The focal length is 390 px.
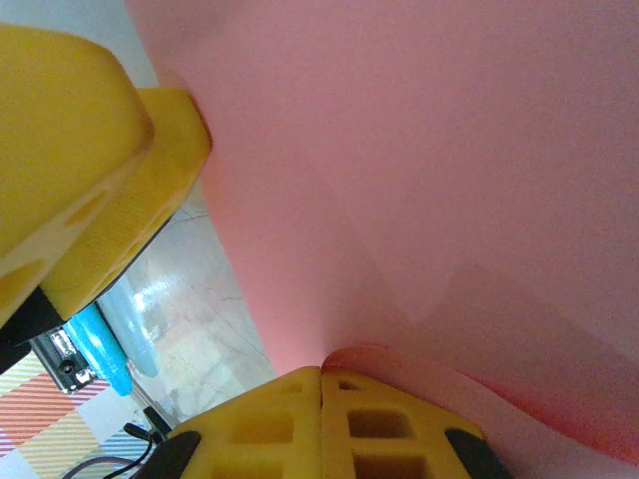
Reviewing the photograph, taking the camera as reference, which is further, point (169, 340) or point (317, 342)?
point (169, 340)

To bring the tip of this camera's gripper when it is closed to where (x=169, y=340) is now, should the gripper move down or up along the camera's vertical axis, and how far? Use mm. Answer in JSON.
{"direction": "down", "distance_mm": 21}

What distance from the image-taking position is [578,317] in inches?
1.81

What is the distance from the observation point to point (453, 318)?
6.0cm

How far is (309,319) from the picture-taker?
0.305 ft

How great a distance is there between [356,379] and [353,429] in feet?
0.038

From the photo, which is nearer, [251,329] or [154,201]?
[154,201]

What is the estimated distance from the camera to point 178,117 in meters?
0.085

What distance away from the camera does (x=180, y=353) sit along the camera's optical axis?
212 mm

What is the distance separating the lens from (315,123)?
6.3cm

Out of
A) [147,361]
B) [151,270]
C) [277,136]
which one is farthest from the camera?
[147,361]

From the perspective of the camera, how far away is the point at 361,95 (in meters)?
0.054

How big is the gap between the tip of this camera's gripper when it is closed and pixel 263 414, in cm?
2.5

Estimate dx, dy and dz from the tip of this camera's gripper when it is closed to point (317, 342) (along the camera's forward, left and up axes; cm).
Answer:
(0.3, 0.1, 1.0)

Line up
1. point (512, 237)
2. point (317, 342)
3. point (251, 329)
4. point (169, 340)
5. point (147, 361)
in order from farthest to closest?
point (147, 361)
point (169, 340)
point (251, 329)
point (317, 342)
point (512, 237)

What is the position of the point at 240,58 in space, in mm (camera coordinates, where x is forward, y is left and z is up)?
(69, 13, 32)

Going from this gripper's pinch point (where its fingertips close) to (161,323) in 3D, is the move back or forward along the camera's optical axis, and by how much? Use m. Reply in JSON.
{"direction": "forward", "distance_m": 0.123}

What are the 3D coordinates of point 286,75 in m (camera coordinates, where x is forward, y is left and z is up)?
(0.062, 0.005, 0.026)

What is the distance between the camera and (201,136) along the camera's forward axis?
87 mm

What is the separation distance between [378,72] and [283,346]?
0.081 metres

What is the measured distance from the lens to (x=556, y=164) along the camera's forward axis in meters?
0.040

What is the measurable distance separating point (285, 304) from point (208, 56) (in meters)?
0.058

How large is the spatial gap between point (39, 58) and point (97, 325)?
1.300 feet

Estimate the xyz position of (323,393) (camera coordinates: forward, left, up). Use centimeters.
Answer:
(7.5, -0.2, -2.9)

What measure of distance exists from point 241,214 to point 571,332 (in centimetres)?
7.0

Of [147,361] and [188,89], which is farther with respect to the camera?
[147,361]
